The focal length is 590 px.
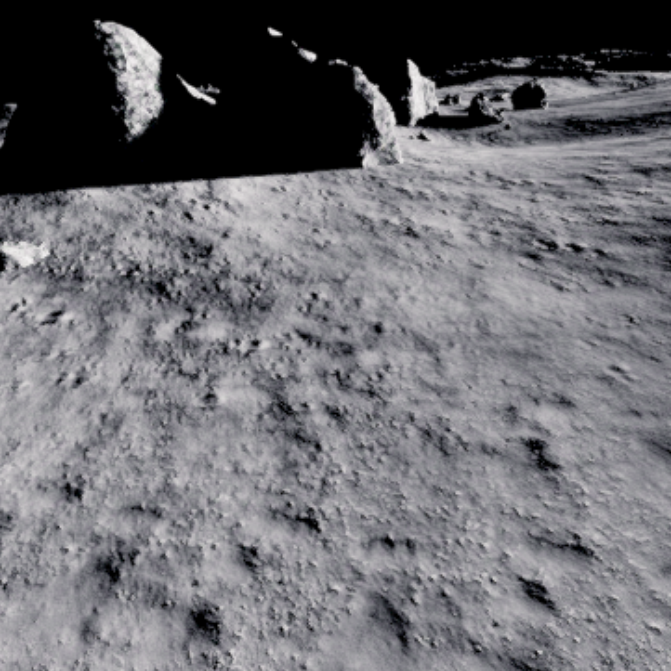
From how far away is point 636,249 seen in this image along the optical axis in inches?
774

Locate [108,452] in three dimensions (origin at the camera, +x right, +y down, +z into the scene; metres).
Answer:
(-4.13, 2.18, 11.60)

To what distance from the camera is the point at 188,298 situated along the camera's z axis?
1856 centimetres

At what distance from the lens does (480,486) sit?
31.9 ft

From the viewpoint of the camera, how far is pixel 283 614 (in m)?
7.86

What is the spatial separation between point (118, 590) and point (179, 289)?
39.1 ft

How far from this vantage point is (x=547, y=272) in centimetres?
1862

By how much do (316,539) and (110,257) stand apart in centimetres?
1564

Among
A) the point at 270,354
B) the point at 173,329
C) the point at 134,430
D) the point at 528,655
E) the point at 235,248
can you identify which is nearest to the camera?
the point at 528,655

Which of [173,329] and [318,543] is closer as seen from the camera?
[318,543]

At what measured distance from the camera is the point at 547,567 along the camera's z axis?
26.1 ft

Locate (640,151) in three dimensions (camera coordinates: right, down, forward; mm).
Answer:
(21122, -12746, 39069)

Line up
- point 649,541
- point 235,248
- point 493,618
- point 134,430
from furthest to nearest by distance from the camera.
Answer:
point 235,248 > point 134,430 > point 649,541 > point 493,618

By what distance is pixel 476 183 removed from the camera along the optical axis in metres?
31.3

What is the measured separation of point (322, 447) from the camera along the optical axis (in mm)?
11240

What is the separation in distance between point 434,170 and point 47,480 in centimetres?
2918

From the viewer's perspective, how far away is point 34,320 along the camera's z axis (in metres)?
17.2

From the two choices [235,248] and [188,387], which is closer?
[188,387]

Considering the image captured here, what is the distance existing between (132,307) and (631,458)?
1395 centimetres

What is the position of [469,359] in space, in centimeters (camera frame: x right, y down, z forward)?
(323, 58, 1390)

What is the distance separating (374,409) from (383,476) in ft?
7.31

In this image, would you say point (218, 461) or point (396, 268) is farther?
point (396, 268)

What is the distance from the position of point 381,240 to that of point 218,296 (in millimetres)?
7154
